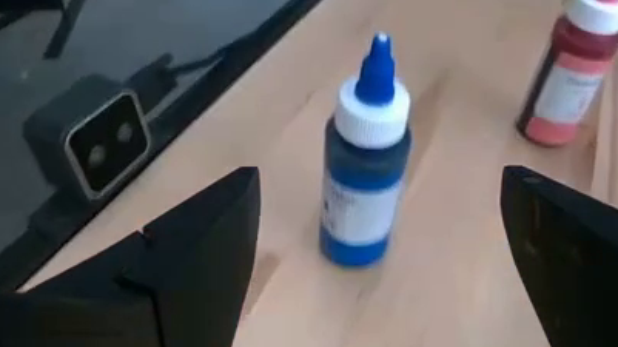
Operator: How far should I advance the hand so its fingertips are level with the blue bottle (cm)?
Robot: 7.7 centimetres.
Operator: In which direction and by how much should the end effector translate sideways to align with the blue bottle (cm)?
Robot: Left 0.1 centimetres.
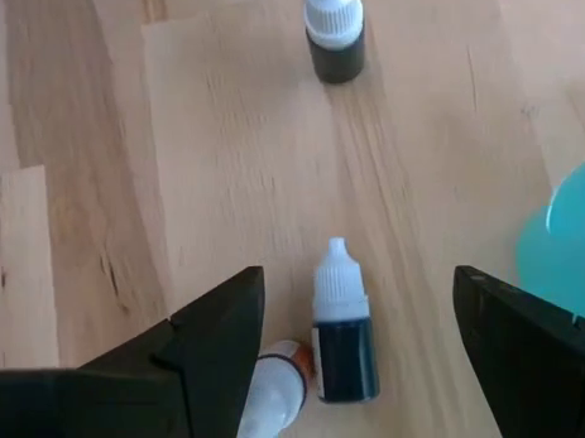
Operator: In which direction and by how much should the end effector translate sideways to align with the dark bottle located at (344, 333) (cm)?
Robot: Left 0.4 centimetres.
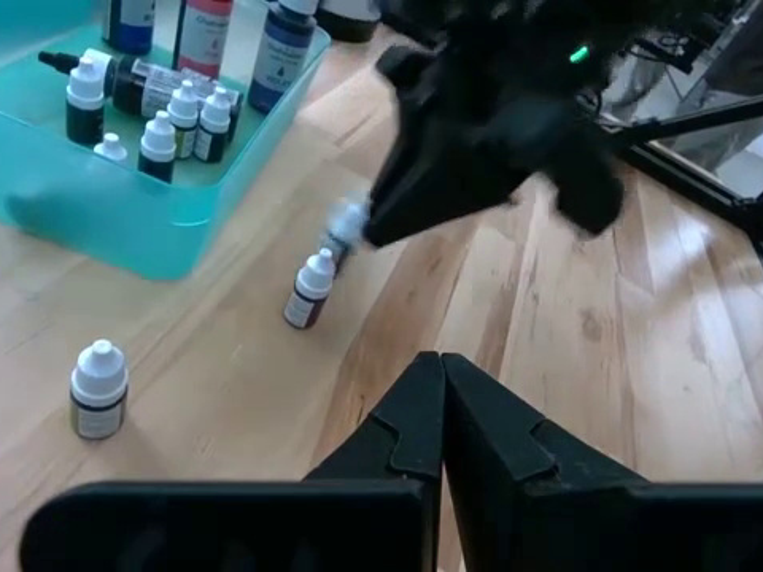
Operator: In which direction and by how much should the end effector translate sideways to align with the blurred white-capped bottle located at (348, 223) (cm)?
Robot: Left 3.8 centimetres.
